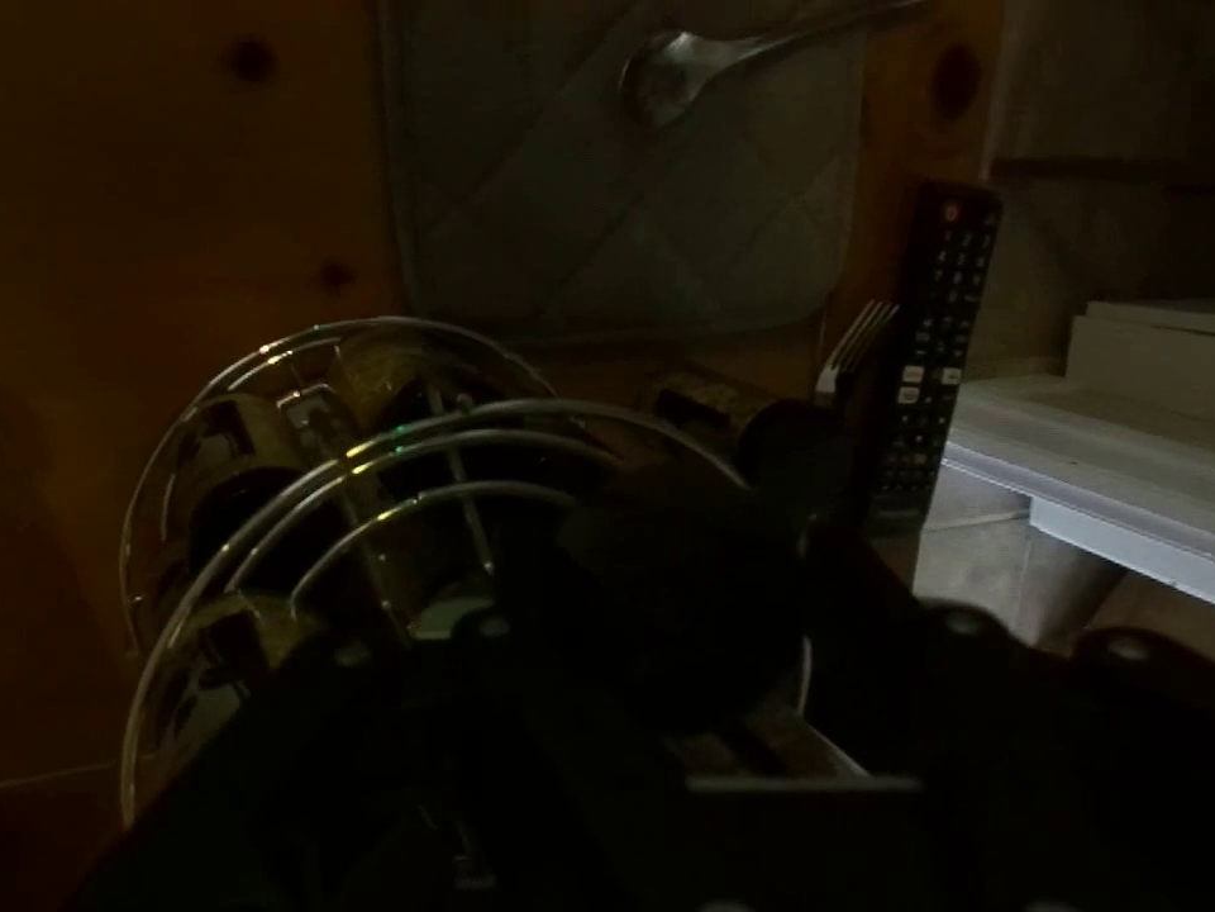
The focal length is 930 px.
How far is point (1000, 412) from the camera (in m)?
1.54
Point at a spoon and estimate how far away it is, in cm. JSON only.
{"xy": [680, 58], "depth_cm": 35.0}
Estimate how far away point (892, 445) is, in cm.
44.3
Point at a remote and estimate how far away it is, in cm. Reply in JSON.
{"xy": [910, 400], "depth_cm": 43.8}
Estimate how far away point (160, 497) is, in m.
0.35
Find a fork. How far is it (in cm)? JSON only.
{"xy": [876, 314], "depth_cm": 42.7}
